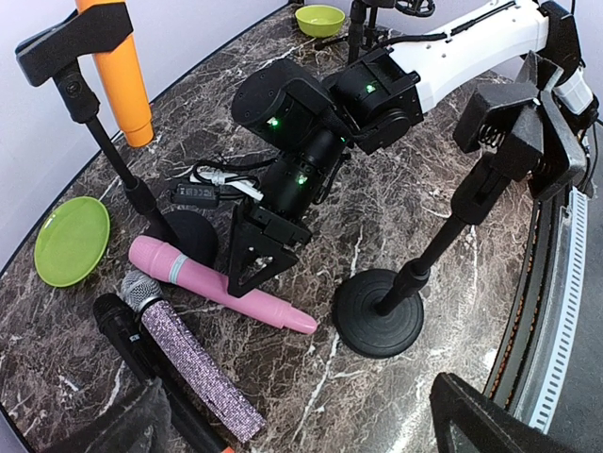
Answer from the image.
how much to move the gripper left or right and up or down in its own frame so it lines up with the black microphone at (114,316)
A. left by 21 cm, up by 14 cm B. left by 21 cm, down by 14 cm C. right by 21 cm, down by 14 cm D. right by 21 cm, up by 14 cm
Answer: B
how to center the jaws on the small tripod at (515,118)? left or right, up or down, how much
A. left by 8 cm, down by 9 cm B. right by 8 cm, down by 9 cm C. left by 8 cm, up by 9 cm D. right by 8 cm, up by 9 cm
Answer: D
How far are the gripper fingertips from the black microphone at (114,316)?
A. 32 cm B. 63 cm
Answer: A
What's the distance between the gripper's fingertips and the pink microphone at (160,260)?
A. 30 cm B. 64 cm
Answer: A
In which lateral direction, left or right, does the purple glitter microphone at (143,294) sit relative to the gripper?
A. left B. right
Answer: A
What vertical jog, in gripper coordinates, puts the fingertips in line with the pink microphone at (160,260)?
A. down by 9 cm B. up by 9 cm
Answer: A
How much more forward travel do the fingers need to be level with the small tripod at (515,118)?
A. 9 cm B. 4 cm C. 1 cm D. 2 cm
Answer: B
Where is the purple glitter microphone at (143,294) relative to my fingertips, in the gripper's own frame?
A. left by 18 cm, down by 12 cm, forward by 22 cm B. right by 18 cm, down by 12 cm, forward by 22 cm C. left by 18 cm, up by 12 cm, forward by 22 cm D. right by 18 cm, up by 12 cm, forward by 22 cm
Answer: A
